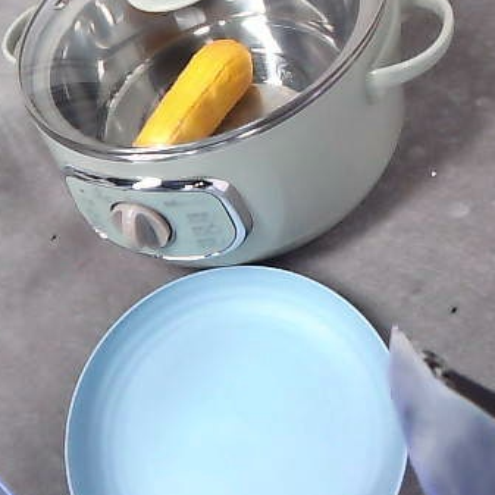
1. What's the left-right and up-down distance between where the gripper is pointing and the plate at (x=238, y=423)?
Right 4.4 cm and down 17.6 cm
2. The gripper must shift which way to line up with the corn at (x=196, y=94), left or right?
Right
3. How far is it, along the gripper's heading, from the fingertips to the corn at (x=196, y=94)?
33.8 cm
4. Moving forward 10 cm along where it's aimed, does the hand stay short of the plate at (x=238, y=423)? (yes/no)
Yes
